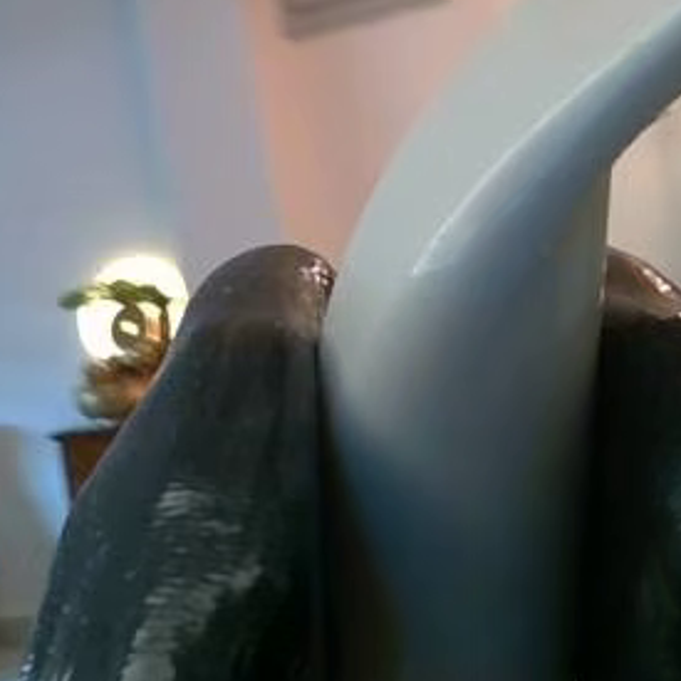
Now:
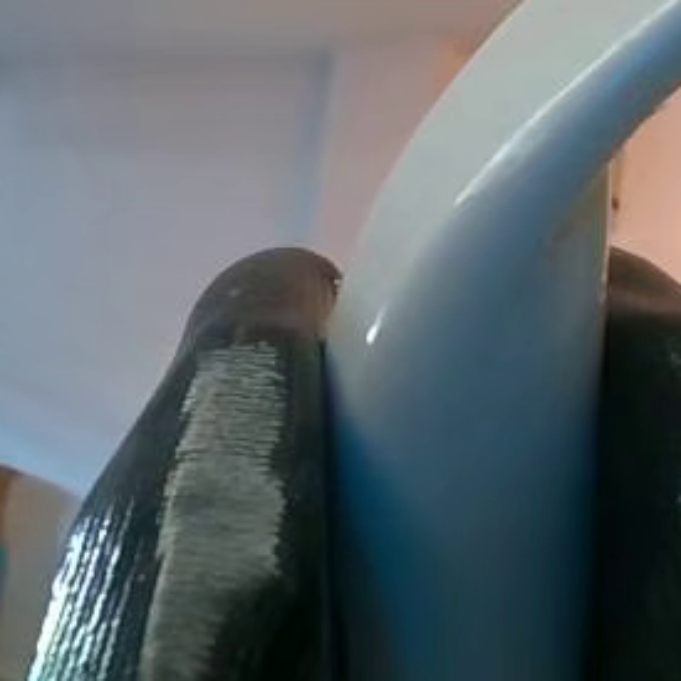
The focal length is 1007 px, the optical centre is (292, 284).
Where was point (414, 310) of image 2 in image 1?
moved
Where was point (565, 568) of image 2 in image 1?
on the gripper
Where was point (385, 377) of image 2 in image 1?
moved
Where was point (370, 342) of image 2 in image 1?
moved
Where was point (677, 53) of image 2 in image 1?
on the gripper
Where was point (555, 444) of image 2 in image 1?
on the gripper
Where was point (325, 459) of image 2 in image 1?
on the gripper
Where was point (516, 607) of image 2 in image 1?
on the gripper
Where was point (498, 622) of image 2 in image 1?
on the gripper
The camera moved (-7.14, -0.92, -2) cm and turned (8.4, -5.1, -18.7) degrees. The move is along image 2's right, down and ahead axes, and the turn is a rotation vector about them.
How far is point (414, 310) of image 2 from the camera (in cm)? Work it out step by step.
Same point in image 1: it moved, so can't triangulate
Depth ≈ 6.5 cm
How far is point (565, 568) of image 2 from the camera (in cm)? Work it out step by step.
Same point in image 1: it moves with the camera, so can't triangulate
Depth ≈ 7.1 cm
